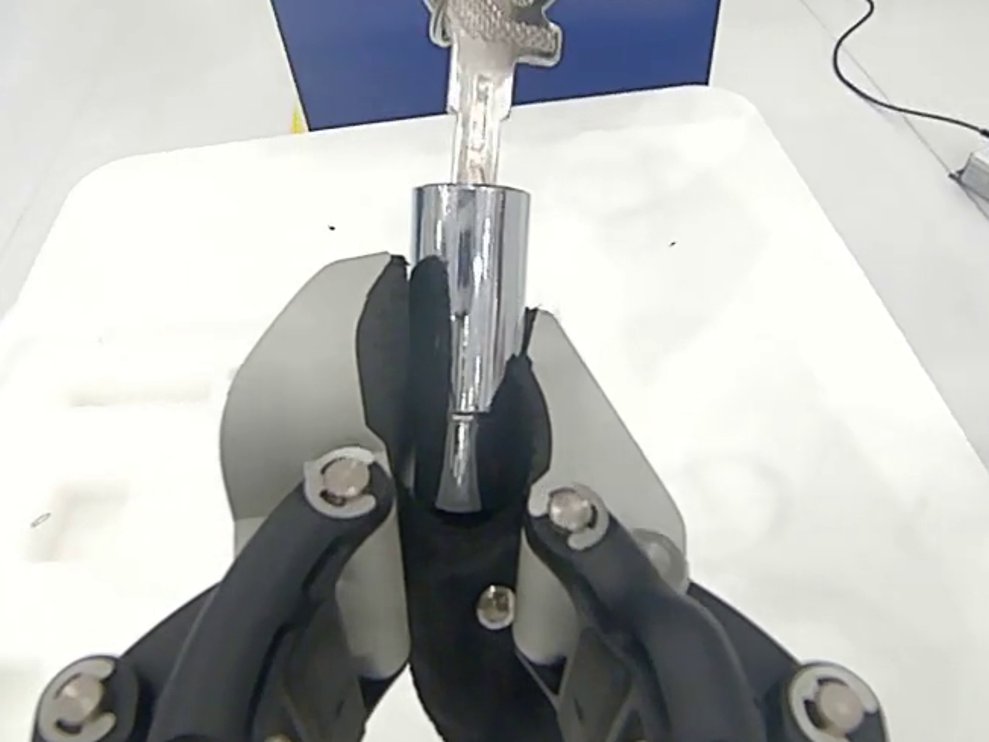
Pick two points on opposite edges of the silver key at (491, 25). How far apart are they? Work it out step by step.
Physical size ≈ 2.1 cm
Opposite edges: (431, 25), (555, 25)
Size in the image = 555 - 431 = 124 px
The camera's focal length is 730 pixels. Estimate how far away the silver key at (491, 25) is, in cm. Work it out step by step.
Depth = focal length · physical size / size in the image = 730 · 2.1 / 124 = 12.4 cm
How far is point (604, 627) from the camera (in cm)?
7.9
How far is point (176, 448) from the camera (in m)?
0.40
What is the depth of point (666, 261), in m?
0.50
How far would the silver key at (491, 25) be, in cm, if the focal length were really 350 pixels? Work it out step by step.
Depth = focal length · physical size / size in the image = 350 · 2.1 / 124 = 5.9 cm
